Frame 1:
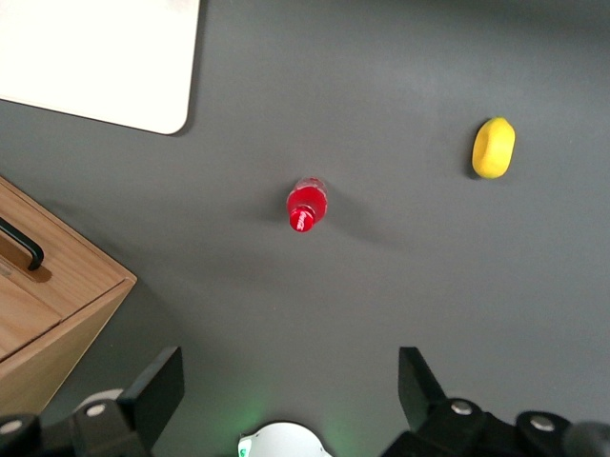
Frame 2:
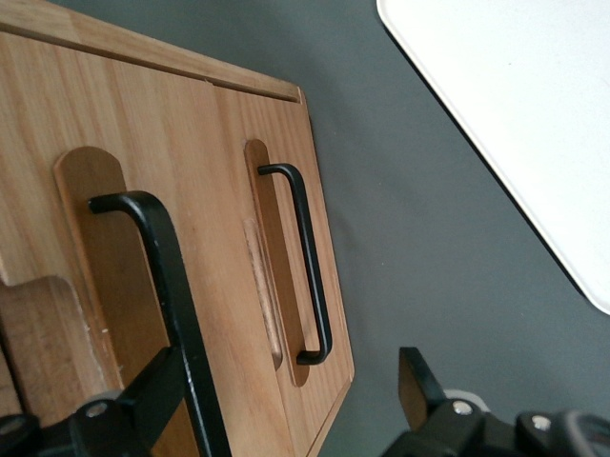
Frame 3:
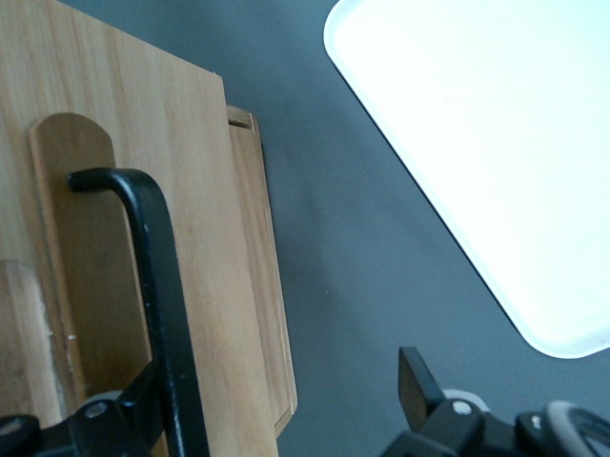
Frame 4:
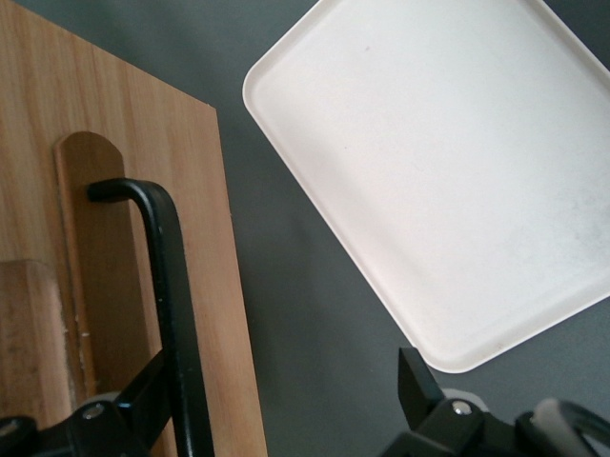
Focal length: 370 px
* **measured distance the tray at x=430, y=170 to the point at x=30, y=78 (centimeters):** 31.1
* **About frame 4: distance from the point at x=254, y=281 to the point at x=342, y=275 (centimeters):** 10.7
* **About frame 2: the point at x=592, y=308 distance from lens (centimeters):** 33.5
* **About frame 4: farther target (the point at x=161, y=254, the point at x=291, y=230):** point at x=291, y=230
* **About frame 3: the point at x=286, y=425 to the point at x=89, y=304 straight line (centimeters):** 38.0
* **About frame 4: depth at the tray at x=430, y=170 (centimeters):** 35.5
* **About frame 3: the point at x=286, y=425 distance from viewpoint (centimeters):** 44.5
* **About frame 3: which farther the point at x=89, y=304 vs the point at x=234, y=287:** point at x=234, y=287
